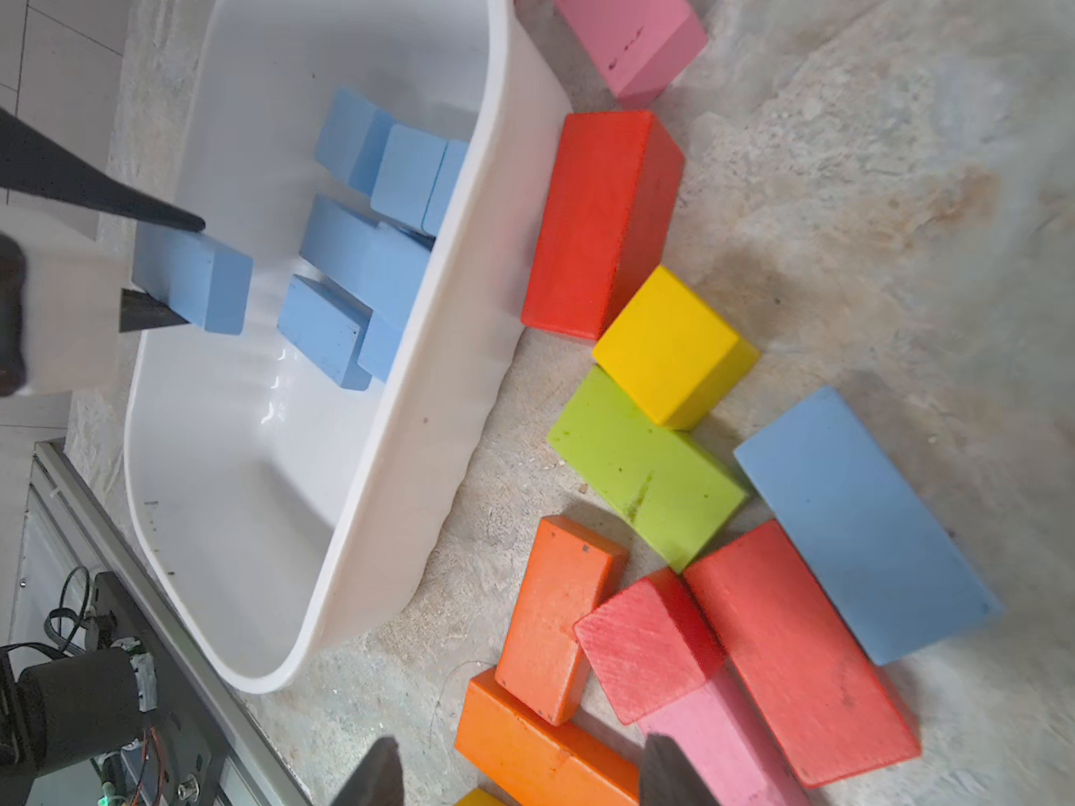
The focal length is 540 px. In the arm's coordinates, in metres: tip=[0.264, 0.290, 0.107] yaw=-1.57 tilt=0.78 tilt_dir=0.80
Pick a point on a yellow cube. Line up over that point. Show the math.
Yellow cube: pixel (668, 351)
Going straight down, the gripper lands at: (662, 659)
Gap right in the picture ≈ 0.004 m
Gap up in the picture ≈ 0.080 m
Picture right, in the arm's axes = (cos(yaw), sin(yaw)) = (cos(-1.57), sin(-1.57)) = (0.001, -1.000)
Picture up, in the arm's axes = (-sin(yaw), cos(yaw)) = (1.000, 0.001)
Move = gap right · picture right + gap up · picture up = 0.004 · (0.001, -1.000) + 0.080 · (1.000, 0.001) = (0.080, -0.004) m
Goal = tip + move = (0.264, 0.290) + (0.080, -0.004) = (0.344, 0.286) m
Length of the move = √(0.080² + (-0.004)²) = 0.080 m
Lined up before moving (within 0.02 m)? 0.080 ≥ 0.02, so no
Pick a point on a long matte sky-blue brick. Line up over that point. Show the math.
Long matte sky-blue brick: pixel (907, 593)
Going straight down, the gripper lands at: (662, 659)
Gap right in the picture ≈ 0.056 m
Gap up in the picture ≈ 0.022 m
Picture right, in the arm's axes = (cos(yaw), sin(yaw)) = (cos(-1.57), sin(-1.57)) = (0.001, -1.000)
Picture up, in the arm's axes = (-sin(yaw), cos(yaw)) = (1.000, 0.001)
Move = gap right · picture right + gap up · picture up = 0.056 · (0.001, -1.000) + 0.022 · (1.000, 0.001) = (0.022, -0.056) m
Goal = tip + move = (0.264, 0.290) + (0.022, -0.056) = (0.286, 0.234) m
Length of the move = √(0.022² + (-0.056)²) = 0.060 m
Lined up before moving (within 0.02 m)? 0.060 ≥ 0.02, so no
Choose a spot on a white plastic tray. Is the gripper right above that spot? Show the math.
White plastic tray: pixel (292, 483)
Going straight down, the gripper lands at: (662, 659)
Gap right in the picture ≈ -0.214 m
Gap up in the picture ≈ 0.045 m
Picture right, in the arm's axes = (cos(yaw), sin(yaw)) = (cos(-1.57), sin(-1.57)) = (0.001, -1.000)
Picture up, in the arm's axes = (-sin(yaw), cos(yaw)) = (1.000, 0.001)
Move = gap right · picture right + gap up · picture up = -0.214 · (0.001, -1.000) + 0.045 · (1.000, 0.001) = (0.045, 0.214) m
Goal = tip + move = (0.264, 0.290) + (0.045, 0.214) = (0.309, 0.504) m
Length of the move = √(0.045² + 0.214²) = 0.219 m
Lined up (within 0.02 m)? 0.219 ≥ 0.02, so no
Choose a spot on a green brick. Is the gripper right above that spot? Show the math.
Green brick: pixel (664, 483)
Going straight down, the gripper lands at: (662, 659)
Gap right in the picture ≈ -0.003 m
Gap up in the picture ≈ 0.046 m
Picture right, in the arm's axes = (cos(yaw), sin(yaw)) = (cos(-1.57), sin(-1.57)) = (0.001, -1.000)
Picture up, in the arm's axes = (-sin(yaw), cos(yaw)) = (1.000, 0.001)
Move = gap right · picture right + gap up · picture up = -0.003 · (0.001, -1.000) + 0.046 · (1.000, 0.001) = (0.046, 0.003) m
Goal = tip + move = (0.264, 0.290) + (0.046, 0.003) = (0.310, 0.293) m
Length of the move = √(0.046² + 0.003²) = 0.046 m
Lined up (within 0.02 m)? 0.046 ≥ 0.02, so no
